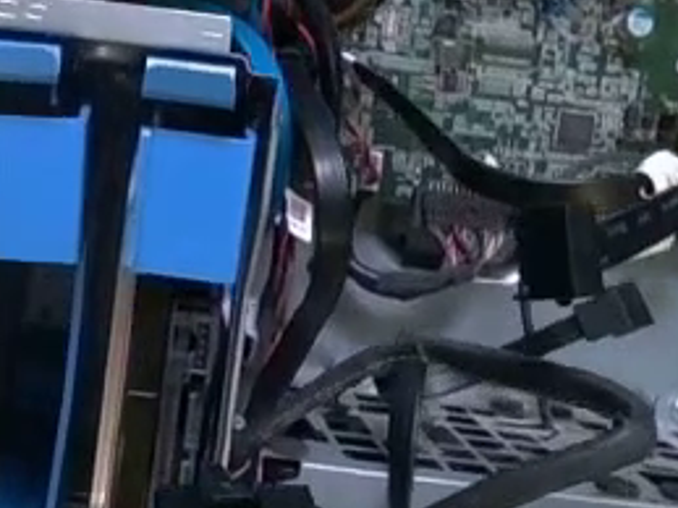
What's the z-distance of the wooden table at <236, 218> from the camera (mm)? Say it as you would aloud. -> Wooden table not found
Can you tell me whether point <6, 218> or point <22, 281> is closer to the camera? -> Point <6, 218>
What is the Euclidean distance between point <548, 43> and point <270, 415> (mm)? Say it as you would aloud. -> One hundred fifty-four millimetres
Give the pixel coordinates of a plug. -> <257, 504>
